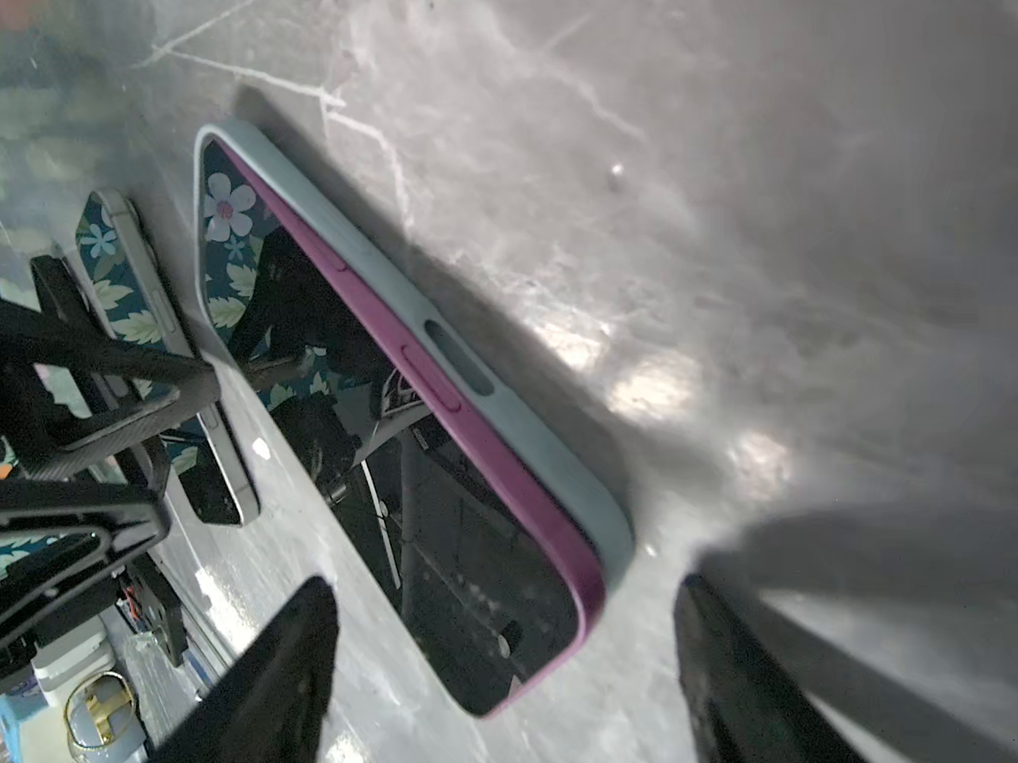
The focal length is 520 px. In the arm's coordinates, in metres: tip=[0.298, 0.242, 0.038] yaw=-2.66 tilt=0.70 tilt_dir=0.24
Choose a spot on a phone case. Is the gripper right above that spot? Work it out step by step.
Phone case: pixel (553, 481)
Going straight down, the gripper lands at: (528, 563)
Gap right in the picture ≈ 0.001 m
Gap up in the picture ≈ 0.015 m
Picture right, in the arm's axes = (cos(yaw), sin(yaw)) = (cos(-2.66), sin(-2.66)) = (-0.886, -0.463)
Picture up, in the arm's axes = (-sin(yaw), cos(yaw)) = (0.463, -0.886)
Move = gap right * picture right + gap up * picture up = 0.001 * (-0.886, -0.463) + 0.015 * (0.463, -0.886) = (0.006, -0.014) m
Goal = tip + move = (0.298, 0.242) + (0.006, -0.014) = (0.304, 0.228) m
Distance to move = sqrt(0.006^2 + (-0.014)^2) = 0.015 m
Lined up (within 0.02 m)? 0.015 < 0.02, so yes
